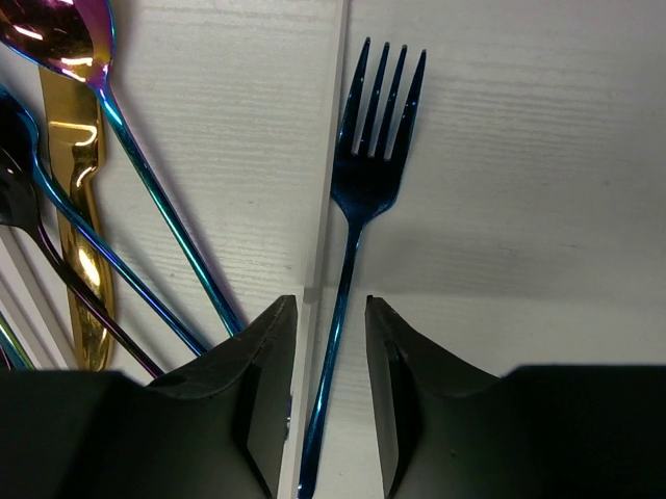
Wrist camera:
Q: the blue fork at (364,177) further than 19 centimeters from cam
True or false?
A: false
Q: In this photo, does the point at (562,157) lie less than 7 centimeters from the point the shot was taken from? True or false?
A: false
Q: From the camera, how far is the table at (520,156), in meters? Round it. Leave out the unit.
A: 0.13
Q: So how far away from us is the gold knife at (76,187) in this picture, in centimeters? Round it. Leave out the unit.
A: 15
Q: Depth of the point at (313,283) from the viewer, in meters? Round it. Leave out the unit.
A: 0.16
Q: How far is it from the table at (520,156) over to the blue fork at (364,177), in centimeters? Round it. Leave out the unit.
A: 5
